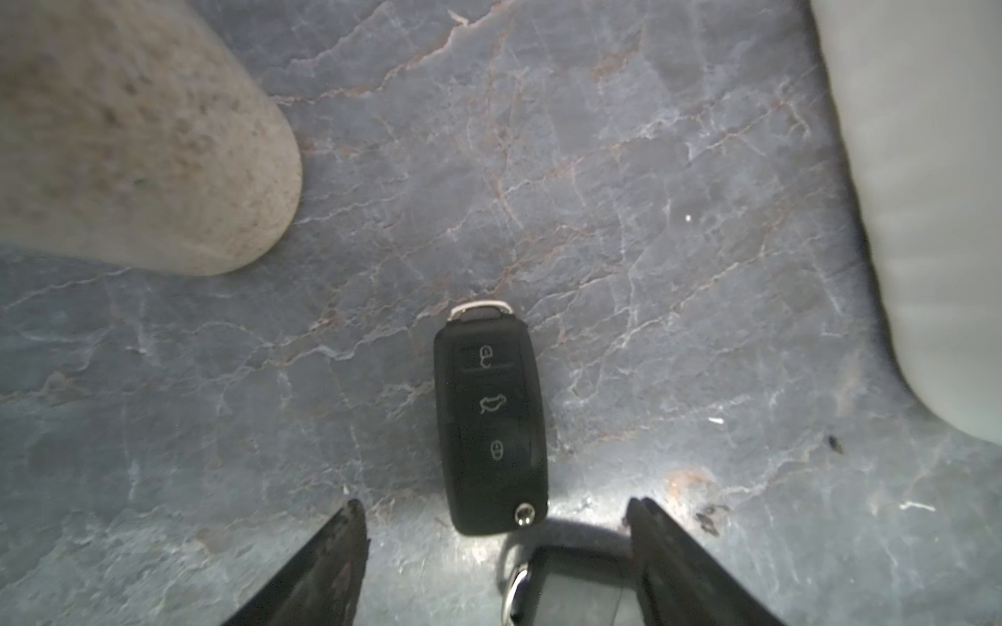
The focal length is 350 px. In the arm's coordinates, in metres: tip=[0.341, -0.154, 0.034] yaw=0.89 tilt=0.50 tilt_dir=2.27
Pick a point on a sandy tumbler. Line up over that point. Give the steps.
Sandy tumbler: pixel (124, 136)
Going straight down, the gripper lands at: (493, 492)
Offset right in the image: about -0.067 m
Offset up in the image: about 0.078 m
Image right, in the arm's axes = (cos(yaw), sin(yaw)) = (cos(0.89), sin(0.89)) = (0.629, 0.777)
Image up, in the arm's axes = (-sin(yaw), cos(yaw)) = (-0.777, 0.629)
Move = offset right * image right + offset up * image up = -0.067 * (0.629, 0.777) + 0.078 * (-0.777, 0.629) = (-0.103, -0.003) m
Target = tip + move = (0.341, -0.154) + (-0.103, -0.003) = (0.238, -0.157) m
Distance to move = sqrt((-0.103)^2 + (-0.003)^2) = 0.103 m
Lined up before the move (within 0.02 m)? 0.103 >= 0.02, so no
